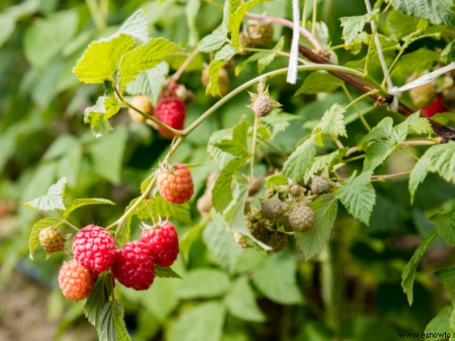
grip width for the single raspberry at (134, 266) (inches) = 0.8
